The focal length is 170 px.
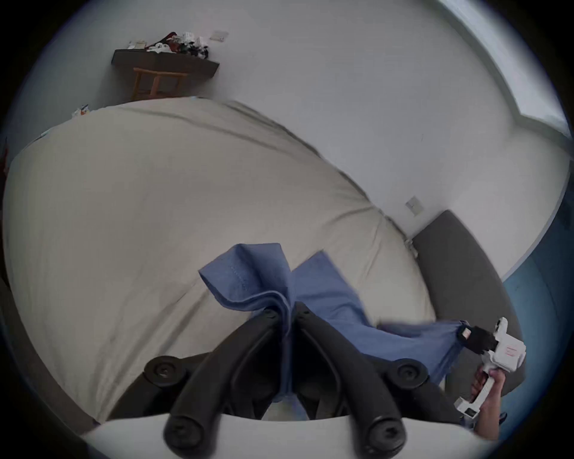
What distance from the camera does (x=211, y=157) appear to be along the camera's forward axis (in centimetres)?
43.3

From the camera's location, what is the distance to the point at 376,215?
1.103 metres

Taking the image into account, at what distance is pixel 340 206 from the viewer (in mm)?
741

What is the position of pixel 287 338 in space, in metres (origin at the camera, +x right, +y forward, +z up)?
(0.000, 0.087, -0.063)

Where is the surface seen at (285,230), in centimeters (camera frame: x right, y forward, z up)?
(-0.5, 41.8, 0.0)

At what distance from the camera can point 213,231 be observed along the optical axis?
0.300 metres

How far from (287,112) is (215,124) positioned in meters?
0.692

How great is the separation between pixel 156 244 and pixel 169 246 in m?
0.023

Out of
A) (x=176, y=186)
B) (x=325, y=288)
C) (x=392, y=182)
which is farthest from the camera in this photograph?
(x=392, y=182)

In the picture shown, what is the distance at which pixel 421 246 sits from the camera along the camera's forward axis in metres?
1.149

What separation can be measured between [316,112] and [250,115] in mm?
451

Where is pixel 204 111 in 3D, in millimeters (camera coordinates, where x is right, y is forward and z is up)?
(-393, 617, 567)

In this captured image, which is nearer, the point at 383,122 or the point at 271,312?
the point at 271,312

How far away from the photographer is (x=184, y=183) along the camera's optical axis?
0.323 metres

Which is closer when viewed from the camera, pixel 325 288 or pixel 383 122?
pixel 325 288

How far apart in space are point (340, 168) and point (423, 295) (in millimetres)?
1063

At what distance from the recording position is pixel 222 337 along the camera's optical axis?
19.7cm

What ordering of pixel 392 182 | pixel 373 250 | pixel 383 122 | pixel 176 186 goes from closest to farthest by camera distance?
pixel 176 186 < pixel 373 250 < pixel 383 122 < pixel 392 182

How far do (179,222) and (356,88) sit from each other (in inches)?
50.18

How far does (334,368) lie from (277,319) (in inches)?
1.75

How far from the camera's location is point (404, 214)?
1.246 metres

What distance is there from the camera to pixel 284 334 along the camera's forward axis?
0.088 metres

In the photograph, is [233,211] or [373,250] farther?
[373,250]
